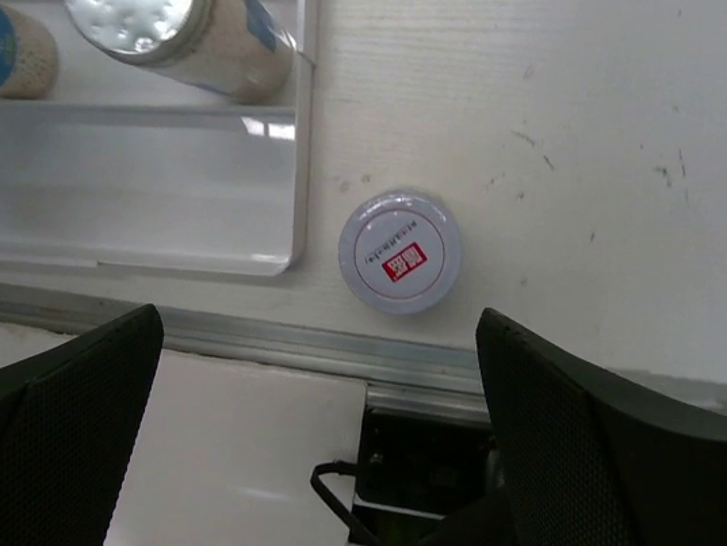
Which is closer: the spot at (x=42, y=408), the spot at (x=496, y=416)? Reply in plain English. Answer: The spot at (x=42, y=408), it seems.
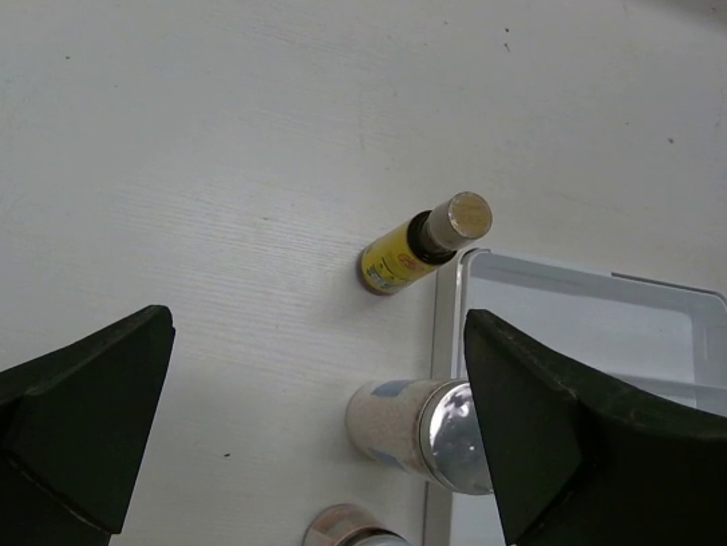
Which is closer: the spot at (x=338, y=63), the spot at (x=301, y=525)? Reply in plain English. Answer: The spot at (x=301, y=525), it seems.
